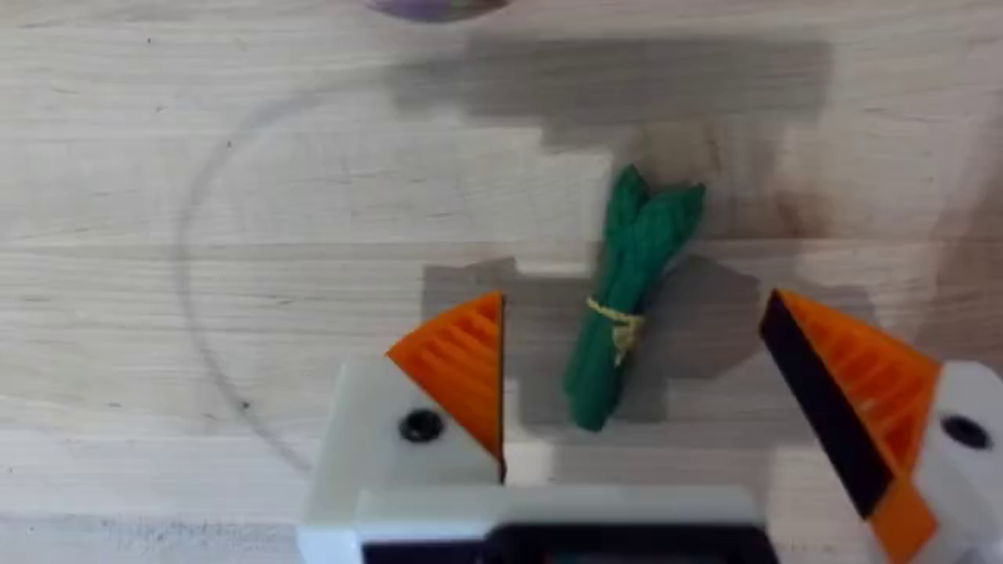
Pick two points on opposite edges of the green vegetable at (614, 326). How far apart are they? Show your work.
Real size ≈ 9.7 cm
Edge pixels: (581, 428), (661, 188)
Size in the image = √((661 − 581)² + (428 − 188)²) = 253 px
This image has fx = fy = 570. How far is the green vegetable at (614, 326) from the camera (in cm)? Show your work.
Distance = focal length × real size / size in the image = 570 × 9.7 / 253 = 21.9 cm
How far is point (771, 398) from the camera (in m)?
0.240
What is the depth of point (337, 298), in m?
0.251
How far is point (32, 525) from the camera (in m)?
0.298
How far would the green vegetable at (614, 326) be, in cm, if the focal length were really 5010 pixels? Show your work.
Distance = focal length × real size / size in the image = 5010 × 9.7 / 253 = 192.1 cm
